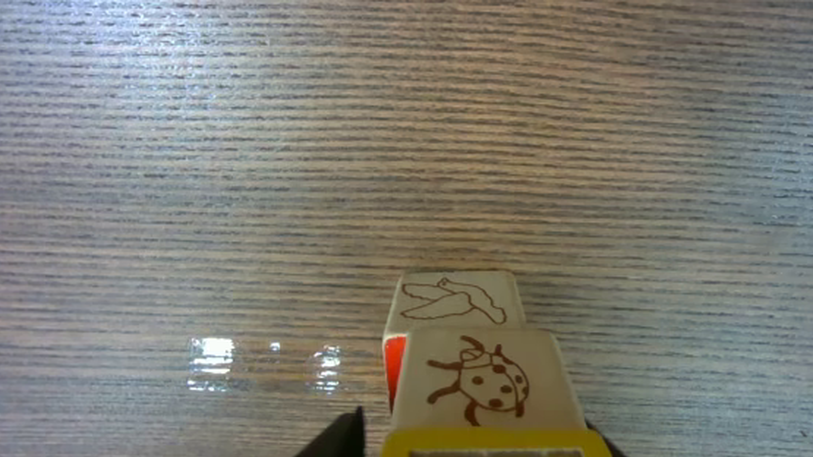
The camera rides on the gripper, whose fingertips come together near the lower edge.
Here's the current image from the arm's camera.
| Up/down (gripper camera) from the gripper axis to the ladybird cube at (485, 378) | Up |
